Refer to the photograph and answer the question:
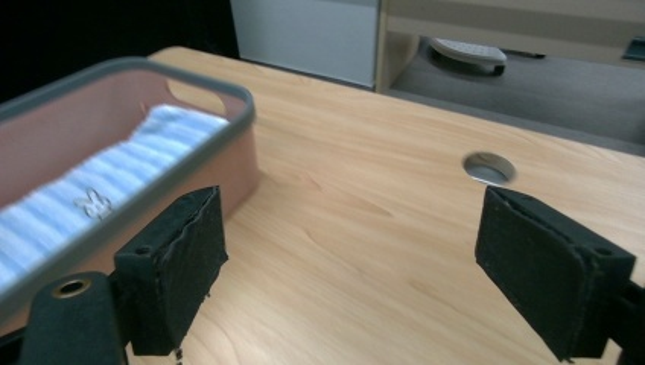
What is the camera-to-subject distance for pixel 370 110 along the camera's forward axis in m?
0.411

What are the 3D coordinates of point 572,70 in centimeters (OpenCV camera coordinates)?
(125.4, -55.7, 163.9)

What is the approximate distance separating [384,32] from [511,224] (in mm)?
1397

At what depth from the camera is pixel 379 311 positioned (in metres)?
0.227

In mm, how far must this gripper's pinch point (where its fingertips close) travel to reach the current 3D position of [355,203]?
189

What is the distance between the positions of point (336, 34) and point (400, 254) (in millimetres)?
1322

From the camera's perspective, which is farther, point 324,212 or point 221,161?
point 324,212

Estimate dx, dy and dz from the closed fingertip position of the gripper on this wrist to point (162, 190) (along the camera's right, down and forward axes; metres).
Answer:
(-0.110, -0.001, 0.096)

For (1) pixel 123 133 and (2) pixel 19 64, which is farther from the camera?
(2) pixel 19 64

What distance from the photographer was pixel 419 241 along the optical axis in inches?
10.51

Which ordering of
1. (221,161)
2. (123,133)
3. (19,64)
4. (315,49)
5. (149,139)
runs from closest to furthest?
(221,161) < (149,139) < (123,133) < (19,64) < (315,49)

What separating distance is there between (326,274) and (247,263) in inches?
2.47

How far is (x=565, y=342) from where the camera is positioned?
68 mm

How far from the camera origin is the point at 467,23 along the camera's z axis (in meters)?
1.167

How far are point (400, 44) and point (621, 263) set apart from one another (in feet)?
5.417

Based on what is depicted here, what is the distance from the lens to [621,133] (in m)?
1.273

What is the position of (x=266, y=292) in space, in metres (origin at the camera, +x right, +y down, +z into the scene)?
(-0.040, 0.081, 0.241)

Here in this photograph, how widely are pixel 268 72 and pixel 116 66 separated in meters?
0.216

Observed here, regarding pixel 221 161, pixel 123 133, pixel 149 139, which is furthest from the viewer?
pixel 123 133

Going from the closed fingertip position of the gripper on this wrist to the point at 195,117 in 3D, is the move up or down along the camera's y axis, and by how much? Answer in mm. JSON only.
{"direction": "up", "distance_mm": 70}

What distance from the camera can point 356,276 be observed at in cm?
24.7

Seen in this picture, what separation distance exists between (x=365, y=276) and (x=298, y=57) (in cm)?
146.8

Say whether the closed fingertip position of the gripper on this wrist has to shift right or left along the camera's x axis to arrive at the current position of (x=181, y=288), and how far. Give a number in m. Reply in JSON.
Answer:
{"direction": "left", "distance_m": 0.038}

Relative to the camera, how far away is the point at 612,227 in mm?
269

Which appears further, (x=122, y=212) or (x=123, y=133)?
(x=123, y=133)

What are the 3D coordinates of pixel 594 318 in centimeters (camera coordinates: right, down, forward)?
(5.3, 2.7, 6.4)

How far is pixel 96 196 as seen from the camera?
0.284 meters
